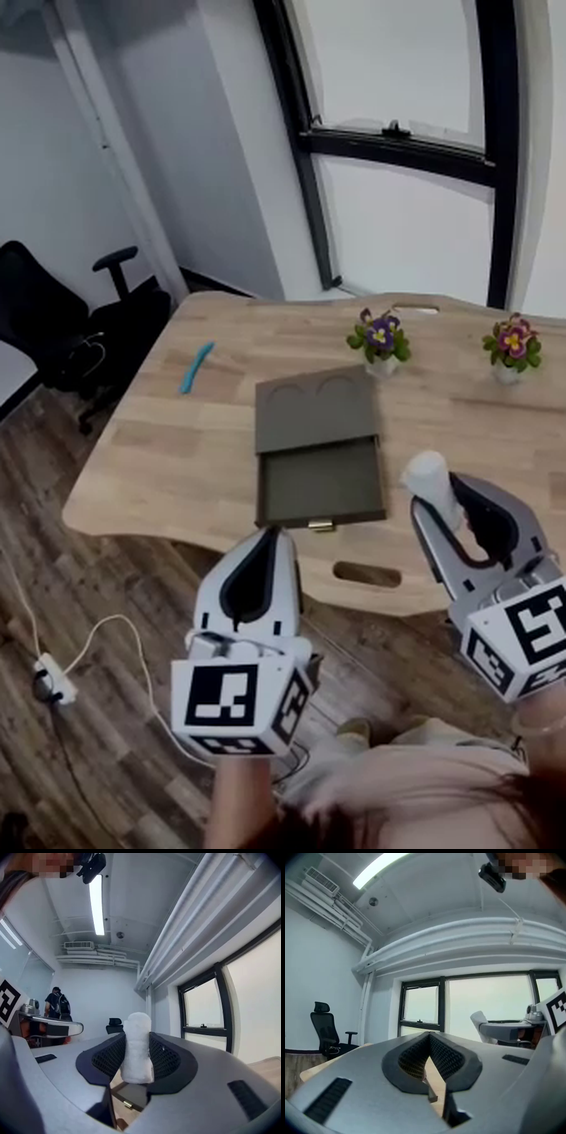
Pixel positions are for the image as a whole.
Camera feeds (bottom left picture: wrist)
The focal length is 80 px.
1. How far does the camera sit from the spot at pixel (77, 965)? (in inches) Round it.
approx. 97 inches
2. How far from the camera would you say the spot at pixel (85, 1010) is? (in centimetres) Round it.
approx. 216 centimetres
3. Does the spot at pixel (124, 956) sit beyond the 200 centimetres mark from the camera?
yes
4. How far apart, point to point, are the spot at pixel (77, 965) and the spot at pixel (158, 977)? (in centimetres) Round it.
approx. 286 centimetres
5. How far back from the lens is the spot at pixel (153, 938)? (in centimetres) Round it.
approx. 220 centimetres
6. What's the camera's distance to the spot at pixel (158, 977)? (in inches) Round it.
approx. 75 inches
